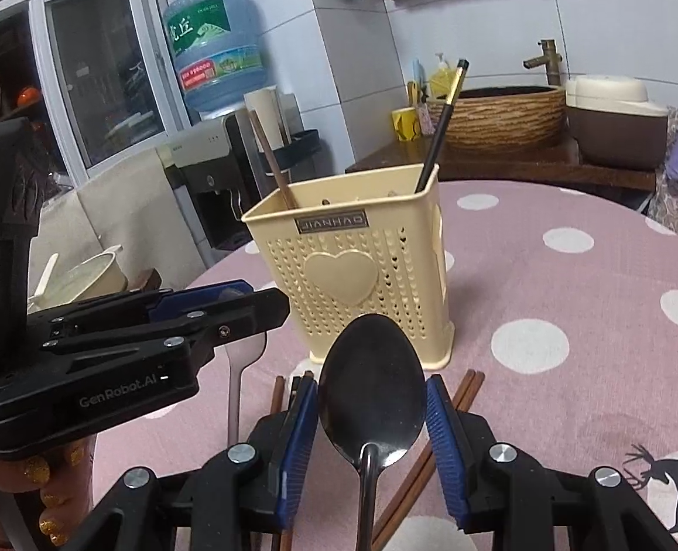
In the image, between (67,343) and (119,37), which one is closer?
(67,343)

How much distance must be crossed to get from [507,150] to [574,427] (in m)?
0.72

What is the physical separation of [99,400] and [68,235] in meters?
1.04

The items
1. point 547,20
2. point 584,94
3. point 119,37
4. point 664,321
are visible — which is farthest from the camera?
point 119,37

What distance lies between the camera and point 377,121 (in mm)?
1081

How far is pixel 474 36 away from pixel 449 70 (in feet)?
0.51

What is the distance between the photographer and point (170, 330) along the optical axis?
114mm

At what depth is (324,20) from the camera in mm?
832

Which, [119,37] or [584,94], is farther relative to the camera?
[119,37]

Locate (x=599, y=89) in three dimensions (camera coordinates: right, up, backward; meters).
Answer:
(0.477, 0.364, -0.477)

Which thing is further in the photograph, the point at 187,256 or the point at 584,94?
the point at 187,256

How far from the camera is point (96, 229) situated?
888 millimetres

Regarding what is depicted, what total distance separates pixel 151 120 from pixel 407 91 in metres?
0.91

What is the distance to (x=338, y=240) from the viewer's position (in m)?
0.25

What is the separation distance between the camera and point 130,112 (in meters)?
0.98

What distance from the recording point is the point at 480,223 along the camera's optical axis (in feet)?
1.61

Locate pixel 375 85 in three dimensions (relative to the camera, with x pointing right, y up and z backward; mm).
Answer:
(106, 616, -1048)

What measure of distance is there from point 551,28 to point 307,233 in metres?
1.12

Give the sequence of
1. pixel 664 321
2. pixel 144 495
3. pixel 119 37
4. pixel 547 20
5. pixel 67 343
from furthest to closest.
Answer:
pixel 119 37 → pixel 547 20 → pixel 664 321 → pixel 67 343 → pixel 144 495

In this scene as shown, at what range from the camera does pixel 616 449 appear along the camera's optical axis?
16.7 cm

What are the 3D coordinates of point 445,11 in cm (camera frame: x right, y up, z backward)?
(33.1, 89.6, -93.1)

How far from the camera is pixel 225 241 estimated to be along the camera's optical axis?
1.17m

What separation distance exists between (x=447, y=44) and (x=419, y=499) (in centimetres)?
127.2
